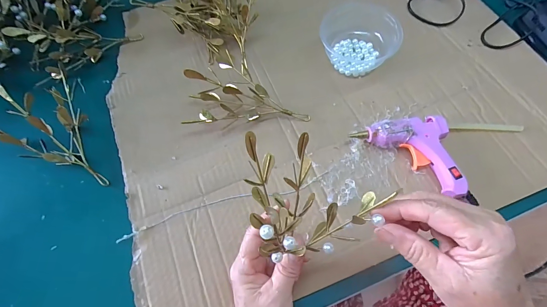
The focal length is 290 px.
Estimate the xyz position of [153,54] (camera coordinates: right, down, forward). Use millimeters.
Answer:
(-186, -154, 452)

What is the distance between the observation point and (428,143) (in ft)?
1.177

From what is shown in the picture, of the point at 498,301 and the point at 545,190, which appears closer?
the point at 498,301

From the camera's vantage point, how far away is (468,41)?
1.509ft

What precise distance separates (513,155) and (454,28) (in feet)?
0.734

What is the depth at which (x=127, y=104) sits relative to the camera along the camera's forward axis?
418 mm

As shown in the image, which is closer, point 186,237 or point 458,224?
point 458,224

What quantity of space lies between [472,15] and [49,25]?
68.3 centimetres

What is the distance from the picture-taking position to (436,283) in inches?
7.84

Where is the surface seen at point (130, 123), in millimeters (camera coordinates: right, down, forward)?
(-199, -42, 404)

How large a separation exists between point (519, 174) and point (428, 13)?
0.966 feet

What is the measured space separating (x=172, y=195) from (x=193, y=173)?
0.122ft

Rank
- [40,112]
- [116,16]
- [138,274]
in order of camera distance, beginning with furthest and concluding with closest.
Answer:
[116,16] → [40,112] → [138,274]

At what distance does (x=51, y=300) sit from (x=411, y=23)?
3.219ft

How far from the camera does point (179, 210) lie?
1.160 ft

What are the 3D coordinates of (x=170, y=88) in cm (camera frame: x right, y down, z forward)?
(-14.9, -9.4, 42.4)

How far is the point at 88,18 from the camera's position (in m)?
0.476

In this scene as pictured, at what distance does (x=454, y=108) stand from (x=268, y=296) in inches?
13.89

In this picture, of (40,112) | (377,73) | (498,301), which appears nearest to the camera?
(498,301)

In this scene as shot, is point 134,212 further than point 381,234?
Yes

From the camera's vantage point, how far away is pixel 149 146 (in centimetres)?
38.7

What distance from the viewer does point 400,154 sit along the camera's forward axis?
380 millimetres

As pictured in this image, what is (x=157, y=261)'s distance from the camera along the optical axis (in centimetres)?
33.1
